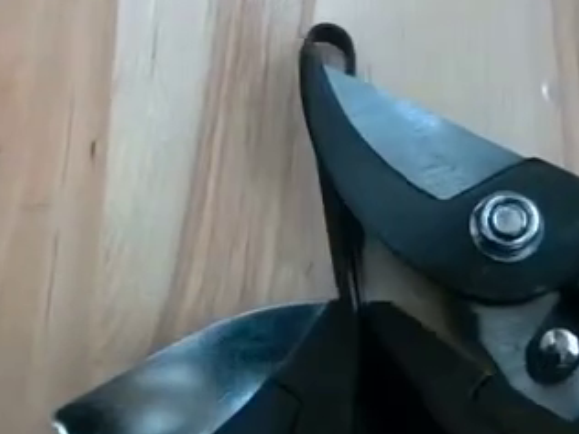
Query: How far is the point at (502, 332) to the dark-handled pruner seen at (521, 255)?
Result: 0.5 inches
Query: I need the actual distance from the point at (458, 334) to the point at (475, 156), not the on-screen one.
Result: 1.2 inches
Query: Need the camera-distance difference: the dark-handled pruner seen at (521, 255) minus the point at (248, 411).
Result: 1.0 inches
Query: Between the point at (427, 372) and the point at (458, 334), how much farther out is the latter?
Result: 0.8 inches
